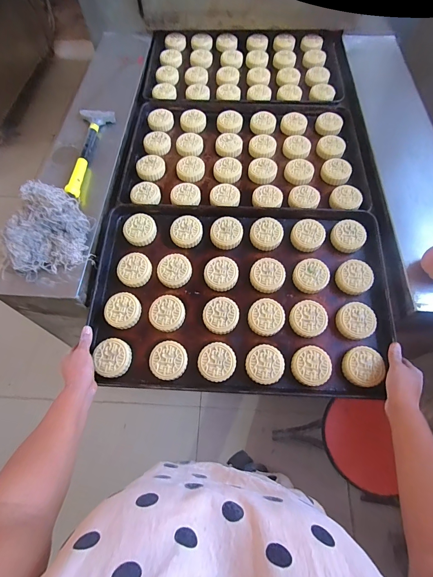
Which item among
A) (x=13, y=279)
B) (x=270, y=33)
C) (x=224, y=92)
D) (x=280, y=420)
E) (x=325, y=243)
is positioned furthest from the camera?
(x=280, y=420)

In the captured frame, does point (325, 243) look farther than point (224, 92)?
No

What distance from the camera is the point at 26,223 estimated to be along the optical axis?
0.61 m

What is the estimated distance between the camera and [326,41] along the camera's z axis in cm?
105.4

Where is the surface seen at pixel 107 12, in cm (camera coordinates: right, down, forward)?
(-36.9, -93.6, 102.8)

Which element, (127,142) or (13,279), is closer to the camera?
(13,279)

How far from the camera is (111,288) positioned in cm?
66.3

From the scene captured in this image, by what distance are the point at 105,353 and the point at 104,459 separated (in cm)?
92.3

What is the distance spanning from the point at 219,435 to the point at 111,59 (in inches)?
56.96

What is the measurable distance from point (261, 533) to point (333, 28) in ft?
4.57

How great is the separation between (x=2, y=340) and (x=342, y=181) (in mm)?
1695

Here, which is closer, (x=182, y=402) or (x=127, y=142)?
(x=127, y=142)

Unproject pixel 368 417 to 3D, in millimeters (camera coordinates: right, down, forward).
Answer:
(421, 357, 840)

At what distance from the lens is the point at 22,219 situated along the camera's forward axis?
24.19 inches

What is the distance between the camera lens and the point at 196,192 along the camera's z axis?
0.74m

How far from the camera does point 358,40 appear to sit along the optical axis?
3.301 feet

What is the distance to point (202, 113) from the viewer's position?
0.86 metres

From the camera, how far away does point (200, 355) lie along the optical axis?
1.901 feet

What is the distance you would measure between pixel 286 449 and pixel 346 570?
3.640 ft

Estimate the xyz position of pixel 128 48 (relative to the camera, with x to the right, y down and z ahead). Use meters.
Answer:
(-0.293, -0.797, 1.007)

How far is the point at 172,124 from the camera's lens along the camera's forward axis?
867mm

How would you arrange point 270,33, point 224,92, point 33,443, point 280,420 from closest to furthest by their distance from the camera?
point 33,443, point 224,92, point 270,33, point 280,420

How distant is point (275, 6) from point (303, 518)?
1316 mm
